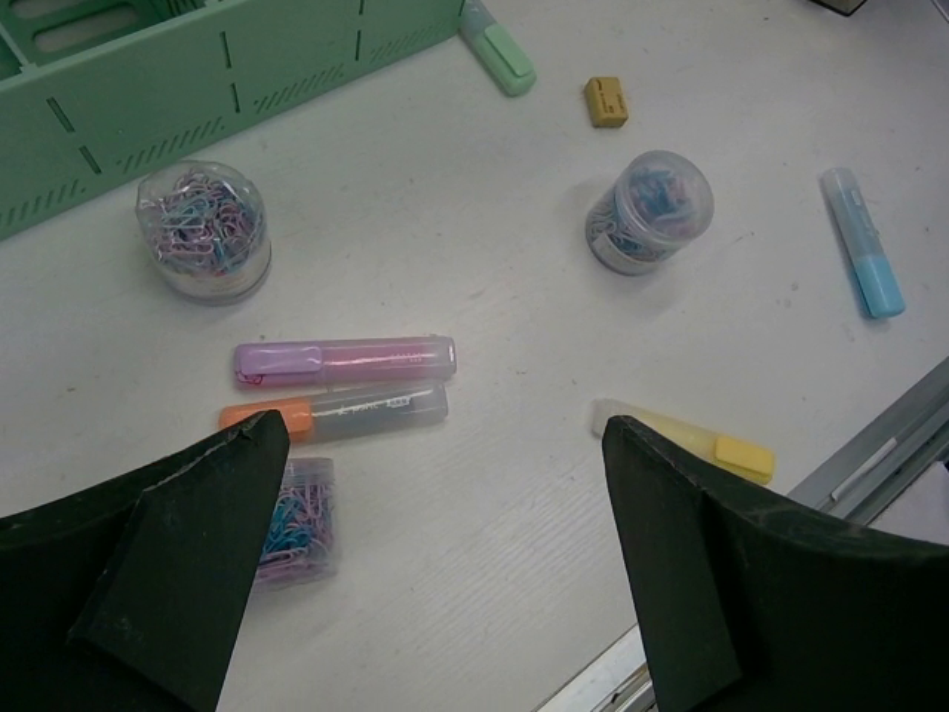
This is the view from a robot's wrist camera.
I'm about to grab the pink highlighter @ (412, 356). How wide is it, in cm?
2.1 cm
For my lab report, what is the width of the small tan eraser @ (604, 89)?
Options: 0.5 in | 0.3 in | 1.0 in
1.0 in
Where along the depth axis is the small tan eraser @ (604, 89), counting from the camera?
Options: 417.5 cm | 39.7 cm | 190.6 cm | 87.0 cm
39.7 cm
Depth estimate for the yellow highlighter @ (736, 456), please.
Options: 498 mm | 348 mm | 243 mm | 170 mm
348 mm
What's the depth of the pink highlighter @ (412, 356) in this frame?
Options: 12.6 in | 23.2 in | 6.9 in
12.6 in
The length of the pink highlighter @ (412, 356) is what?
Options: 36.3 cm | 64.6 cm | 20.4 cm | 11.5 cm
11.5 cm
